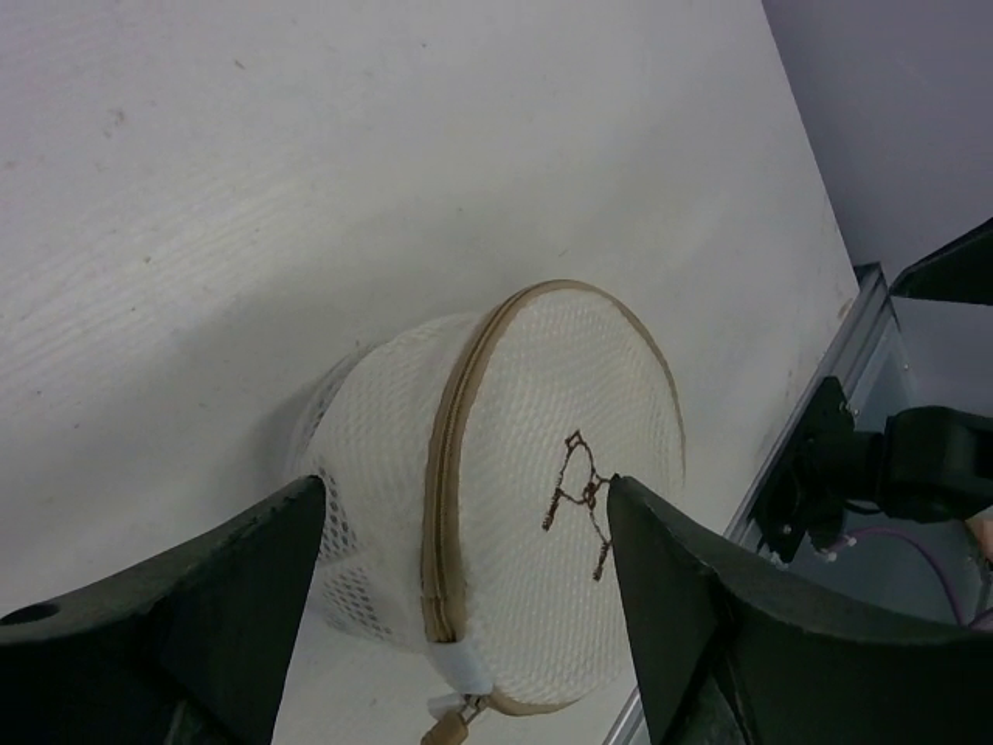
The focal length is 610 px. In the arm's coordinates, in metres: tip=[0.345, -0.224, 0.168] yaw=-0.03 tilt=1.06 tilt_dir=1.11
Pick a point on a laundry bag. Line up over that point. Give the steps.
Laundry bag: pixel (467, 441)
Spot straight below the gripper: (416, 469)
Offset right in the image: about 0.013 m
Offset up in the image: about 0.008 m
Image right, in the arm's axes = (cos(yaw), sin(yaw)) = (cos(-0.03), sin(-0.03)) = (1.000, -0.030)
Image up, in the arm's axes = (-sin(yaw), cos(yaw)) = (0.030, 1.000)
Move = offset right * image right + offset up * image up = 0.013 * (1.000, -0.030) + 0.008 * (0.030, 1.000) = (0.013, 0.008) m
New position = tip + move = (0.345, -0.224) + (0.013, 0.008) = (0.358, -0.216) m
Distance to move = sqrt(0.013^2 + 0.008^2) = 0.015 m
Lined up before the move (within 0.02 m)? 0.015 < 0.02, so yes
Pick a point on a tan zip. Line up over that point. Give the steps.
Tan zip: pixel (442, 581)
Spot straight below the gripper: (416, 469)
Offset right in the image: about 0.005 m
Offset up in the image: about -0.030 m
Image right, in the arm's axes = (cos(yaw), sin(yaw)) = (cos(-0.03), sin(-0.03)) = (1.000, -0.030)
Image up, in the arm's axes = (-sin(yaw), cos(yaw)) = (0.030, 1.000)
Move = offset right * image right + offset up * image up = 0.005 * (1.000, -0.030) + (-0.030) * (0.030, 1.000) = (0.004, -0.030) m
New position = tip + move = (0.345, -0.224) + (0.004, -0.030) = (0.349, -0.254) m
Distance to move = sqrt(0.004^2 + (-0.030)^2) = 0.030 m
Lined up before the move (within 0.02 m)? 0.030 >= 0.02, so no
